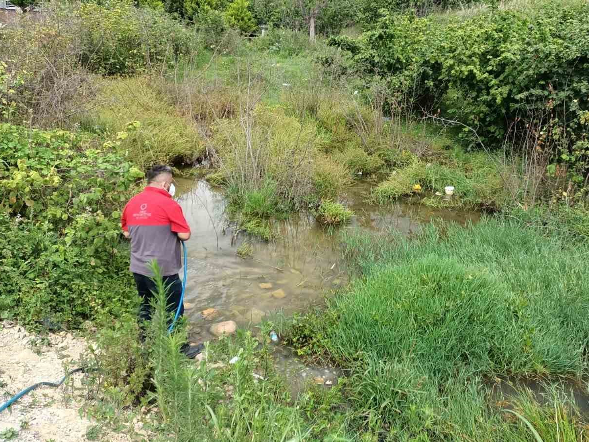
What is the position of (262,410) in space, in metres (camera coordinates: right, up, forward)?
(-0.19, -1.16, 2.97)

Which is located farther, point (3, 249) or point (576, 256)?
point (576, 256)

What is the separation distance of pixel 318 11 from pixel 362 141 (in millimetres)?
10628

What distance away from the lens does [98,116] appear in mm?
8409

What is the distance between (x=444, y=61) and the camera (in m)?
9.08

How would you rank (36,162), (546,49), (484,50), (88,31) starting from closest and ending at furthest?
(36,162), (546,49), (484,50), (88,31)

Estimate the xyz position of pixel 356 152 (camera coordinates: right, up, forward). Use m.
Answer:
(1.17, 1.28, 8.94)

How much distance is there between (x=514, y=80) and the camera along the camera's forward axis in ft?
25.7

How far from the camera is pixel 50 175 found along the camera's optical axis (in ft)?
14.8

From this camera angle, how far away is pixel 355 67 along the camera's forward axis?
10.9m

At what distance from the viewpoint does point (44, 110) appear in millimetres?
6923

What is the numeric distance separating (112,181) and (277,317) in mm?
2042

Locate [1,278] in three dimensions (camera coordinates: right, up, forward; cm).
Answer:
(-242, -47, 418)

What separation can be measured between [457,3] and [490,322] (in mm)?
16741

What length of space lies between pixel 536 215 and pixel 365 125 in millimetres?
4287

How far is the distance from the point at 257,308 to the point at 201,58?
1141 cm

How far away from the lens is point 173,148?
8.65 m

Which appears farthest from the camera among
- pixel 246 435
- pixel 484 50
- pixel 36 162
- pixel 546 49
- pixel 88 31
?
pixel 88 31

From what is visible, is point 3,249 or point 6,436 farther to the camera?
point 3,249

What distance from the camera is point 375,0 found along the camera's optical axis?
17.3 m

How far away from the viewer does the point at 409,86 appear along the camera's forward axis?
9.86 meters

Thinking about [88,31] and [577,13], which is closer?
[577,13]

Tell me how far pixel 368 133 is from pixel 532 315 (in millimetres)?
6077
